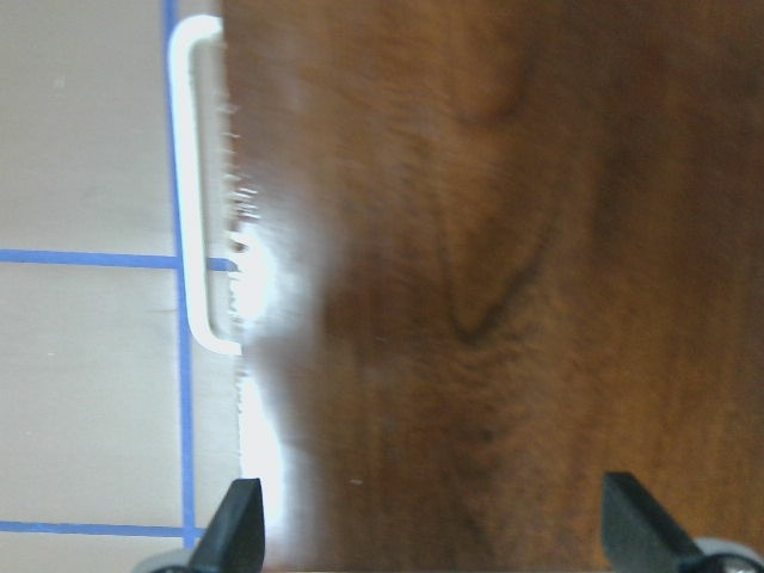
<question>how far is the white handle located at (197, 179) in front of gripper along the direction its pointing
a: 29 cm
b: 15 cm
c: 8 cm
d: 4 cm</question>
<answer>a: 29 cm</answer>
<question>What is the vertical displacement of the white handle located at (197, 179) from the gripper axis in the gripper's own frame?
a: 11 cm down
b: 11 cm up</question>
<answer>b: 11 cm up</answer>
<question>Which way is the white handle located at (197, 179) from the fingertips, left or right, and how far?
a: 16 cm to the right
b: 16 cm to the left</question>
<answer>b: 16 cm to the left</answer>
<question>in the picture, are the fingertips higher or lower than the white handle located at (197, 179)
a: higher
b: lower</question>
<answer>b: lower</answer>
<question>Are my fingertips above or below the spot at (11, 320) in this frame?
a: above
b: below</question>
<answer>b: below</answer>
